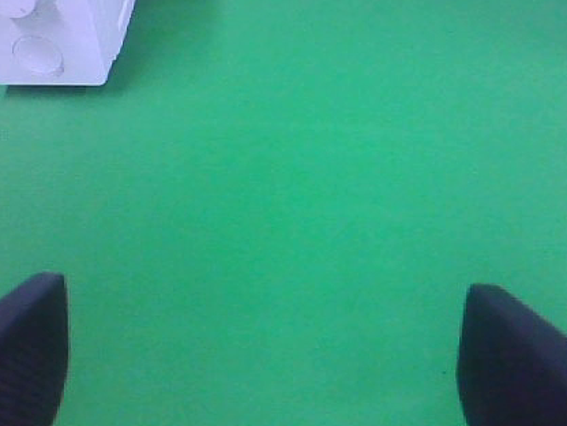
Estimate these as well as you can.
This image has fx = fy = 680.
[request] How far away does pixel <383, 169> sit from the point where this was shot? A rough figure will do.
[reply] 19 in
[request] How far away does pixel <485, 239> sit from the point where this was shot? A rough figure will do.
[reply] 17 in
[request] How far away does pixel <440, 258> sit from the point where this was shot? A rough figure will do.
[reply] 17 in
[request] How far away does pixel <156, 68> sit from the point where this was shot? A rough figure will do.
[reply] 22 in
